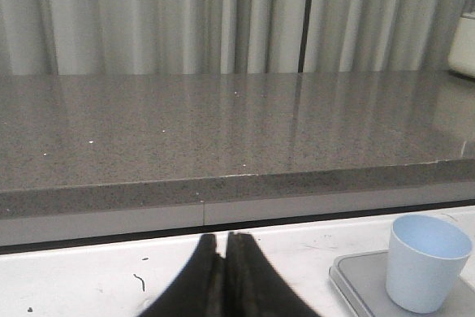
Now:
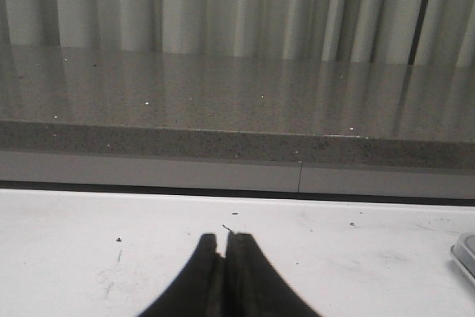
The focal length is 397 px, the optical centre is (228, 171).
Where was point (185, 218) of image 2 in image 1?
[96, 272]
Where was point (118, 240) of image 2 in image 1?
[30, 310]
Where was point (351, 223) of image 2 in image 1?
hidden
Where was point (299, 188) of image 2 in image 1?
[204, 222]
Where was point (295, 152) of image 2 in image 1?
[196, 193]
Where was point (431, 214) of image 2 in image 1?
[317, 232]
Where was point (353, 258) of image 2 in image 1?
hidden
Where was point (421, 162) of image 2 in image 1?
[304, 188]
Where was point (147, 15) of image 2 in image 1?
[37, 38]
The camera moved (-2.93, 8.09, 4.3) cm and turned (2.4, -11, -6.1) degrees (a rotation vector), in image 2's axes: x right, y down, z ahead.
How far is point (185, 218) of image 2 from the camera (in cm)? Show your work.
In image 1: (96, 272)
Lens distortion: small
Corrected for the turn = (96, 272) rotated by (-2.4, 11, 6.1) degrees = (165, 275)
Disparity in y = 275 - 218 = 57 px
Pixels from centre = 275 - 171 = 104 px
Depth = (focal length * move down - pixels from centre * move ahead) / disparity = (397 * 8.09 - 104 * 4.3) / 57 = (3211.73 - 447.2) / 57 = 2764.53 / 57 = 48.5 cm
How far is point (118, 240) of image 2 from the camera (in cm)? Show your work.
In image 1: (30, 310)
Lens distortion: small
Corrected for the turn = (30, 310) rotated by (-2.4, 11, 6.1) degrees = (102, 301)
Disparity in y = 301 - 240 = 61 px
Pixels from centre = 301 - 171 = 130 px
Depth = (focal length * move down - pixels from centre * move ahead) / disparity = (397 * 8.09 - 130 * 4.3) / 61 = (3211.73 - 559) / 61 = 2652.73 / 61 = 43.5 cm
